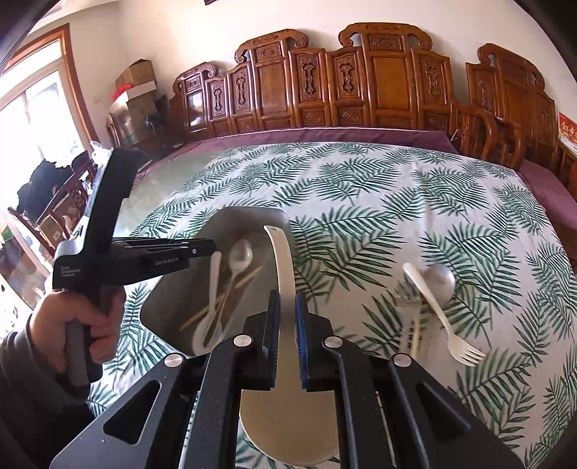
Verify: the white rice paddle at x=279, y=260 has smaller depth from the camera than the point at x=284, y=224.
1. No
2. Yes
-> 2
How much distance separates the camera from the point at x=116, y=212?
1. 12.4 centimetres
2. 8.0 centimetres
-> 1
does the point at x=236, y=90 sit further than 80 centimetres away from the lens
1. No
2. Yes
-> 2
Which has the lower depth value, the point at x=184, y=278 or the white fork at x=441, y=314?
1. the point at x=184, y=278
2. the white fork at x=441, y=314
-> 2
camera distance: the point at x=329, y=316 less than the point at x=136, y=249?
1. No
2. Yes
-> 1
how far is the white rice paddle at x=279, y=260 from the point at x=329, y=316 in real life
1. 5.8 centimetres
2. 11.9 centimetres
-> 2
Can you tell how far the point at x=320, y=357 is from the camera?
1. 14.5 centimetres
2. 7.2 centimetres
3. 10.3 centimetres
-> 2
